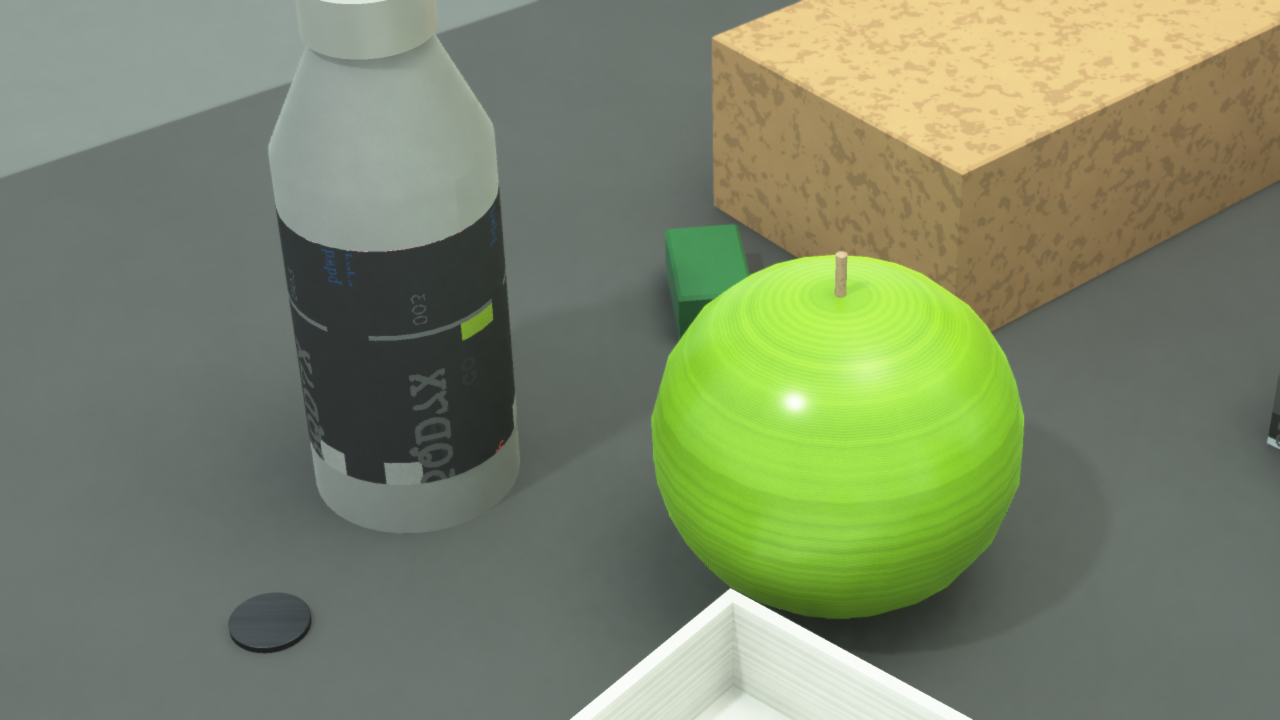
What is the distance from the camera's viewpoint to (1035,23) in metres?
0.62

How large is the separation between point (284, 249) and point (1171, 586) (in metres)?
0.22

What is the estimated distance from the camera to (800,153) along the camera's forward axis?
60.7cm

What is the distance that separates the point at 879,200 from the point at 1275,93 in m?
0.13

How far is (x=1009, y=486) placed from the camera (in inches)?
18.97

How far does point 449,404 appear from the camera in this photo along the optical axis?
1.695 feet

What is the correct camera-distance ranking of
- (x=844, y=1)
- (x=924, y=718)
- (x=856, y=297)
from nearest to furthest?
(x=924, y=718) → (x=856, y=297) → (x=844, y=1)

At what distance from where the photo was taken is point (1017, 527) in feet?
1.74

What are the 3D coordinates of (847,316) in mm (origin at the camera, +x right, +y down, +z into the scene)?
(44, -9, 471)

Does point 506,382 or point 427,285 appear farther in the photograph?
point 506,382

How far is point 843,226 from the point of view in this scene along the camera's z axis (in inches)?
23.78

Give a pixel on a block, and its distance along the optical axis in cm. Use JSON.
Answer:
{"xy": [702, 267], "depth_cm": 59.9}

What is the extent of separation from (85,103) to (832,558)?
208.7 cm

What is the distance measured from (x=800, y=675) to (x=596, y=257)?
0.643ft

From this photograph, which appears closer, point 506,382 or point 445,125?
point 445,125

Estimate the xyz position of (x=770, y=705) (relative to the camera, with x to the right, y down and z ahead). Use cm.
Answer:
(2.8, 7.4, 47.9)

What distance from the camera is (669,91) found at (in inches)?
27.93

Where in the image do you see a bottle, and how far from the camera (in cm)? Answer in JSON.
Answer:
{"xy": [395, 270], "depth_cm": 49.2}

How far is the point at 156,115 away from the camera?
7.872 ft
